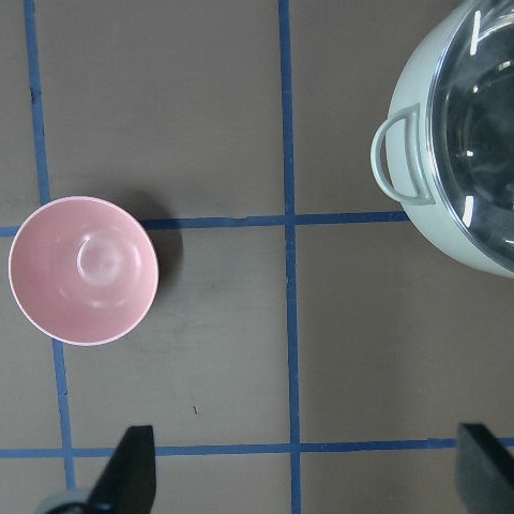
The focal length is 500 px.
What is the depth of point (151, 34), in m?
0.467
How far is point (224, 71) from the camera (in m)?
0.470
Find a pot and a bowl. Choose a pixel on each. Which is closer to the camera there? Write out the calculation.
Pot: pixel (493, 127), depth ≈ 40.3 cm
Bowl: pixel (84, 268), depth ≈ 48.9 cm
Comparison: 40.3 < 48.9
Answer: pot
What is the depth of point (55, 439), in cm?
52.3
